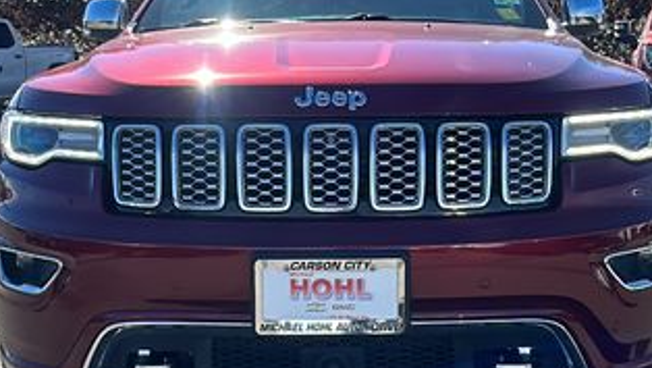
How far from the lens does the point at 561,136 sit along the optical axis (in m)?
2.62

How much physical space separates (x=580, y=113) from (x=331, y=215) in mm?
715

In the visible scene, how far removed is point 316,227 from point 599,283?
28.9 inches

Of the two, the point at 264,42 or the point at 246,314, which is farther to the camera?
the point at 264,42

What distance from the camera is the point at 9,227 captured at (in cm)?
271

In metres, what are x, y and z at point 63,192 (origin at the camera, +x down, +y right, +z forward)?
(0.02, -0.69, 2.66)

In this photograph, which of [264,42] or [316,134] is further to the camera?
[264,42]

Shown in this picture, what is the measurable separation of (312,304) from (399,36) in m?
1.05

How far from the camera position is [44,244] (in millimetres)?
2624

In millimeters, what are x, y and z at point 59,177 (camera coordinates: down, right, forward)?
(-17, -705, 2678)

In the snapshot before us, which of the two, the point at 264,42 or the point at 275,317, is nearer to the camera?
the point at 275,317

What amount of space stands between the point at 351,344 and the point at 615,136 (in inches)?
35.4

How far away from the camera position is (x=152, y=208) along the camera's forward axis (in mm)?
2621

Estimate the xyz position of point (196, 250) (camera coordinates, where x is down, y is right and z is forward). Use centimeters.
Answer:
(17, -32, 251)

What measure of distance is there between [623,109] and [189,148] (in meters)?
1.17

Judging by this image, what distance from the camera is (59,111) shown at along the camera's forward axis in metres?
2.72

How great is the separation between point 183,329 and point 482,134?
36.0 inches

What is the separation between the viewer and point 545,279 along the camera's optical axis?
2.51 meters

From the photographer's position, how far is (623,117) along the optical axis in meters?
2.69

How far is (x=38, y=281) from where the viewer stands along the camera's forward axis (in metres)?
2.67

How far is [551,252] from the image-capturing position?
251 centimetres
